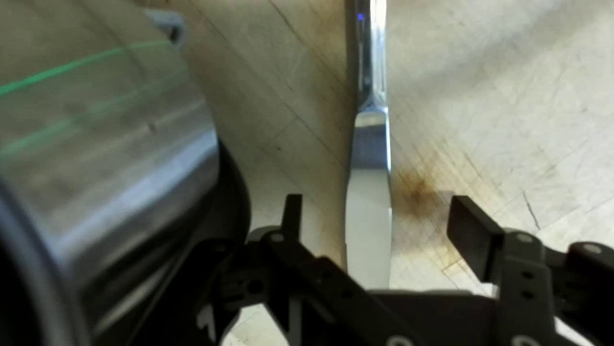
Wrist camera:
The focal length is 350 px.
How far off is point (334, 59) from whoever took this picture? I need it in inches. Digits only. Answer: 5.7
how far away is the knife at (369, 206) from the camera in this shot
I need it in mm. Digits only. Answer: 168
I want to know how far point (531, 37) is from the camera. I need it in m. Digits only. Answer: 0.138
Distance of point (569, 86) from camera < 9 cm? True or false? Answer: false
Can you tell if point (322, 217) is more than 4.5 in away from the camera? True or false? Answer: true
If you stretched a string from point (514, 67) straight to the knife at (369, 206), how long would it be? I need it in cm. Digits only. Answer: 8.4
